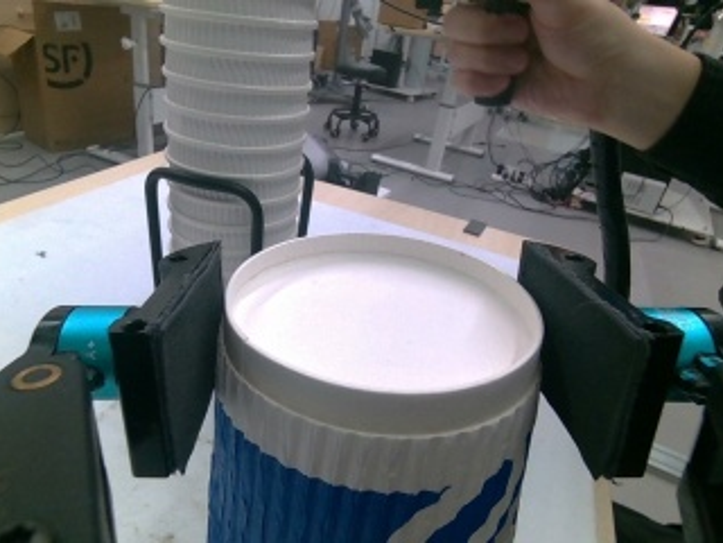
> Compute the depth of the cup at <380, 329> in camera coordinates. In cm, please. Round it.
9
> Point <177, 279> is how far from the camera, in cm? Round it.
9
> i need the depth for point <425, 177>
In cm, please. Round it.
276
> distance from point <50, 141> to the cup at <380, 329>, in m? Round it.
2.63
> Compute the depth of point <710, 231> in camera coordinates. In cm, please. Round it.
251
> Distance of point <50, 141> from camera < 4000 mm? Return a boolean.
True
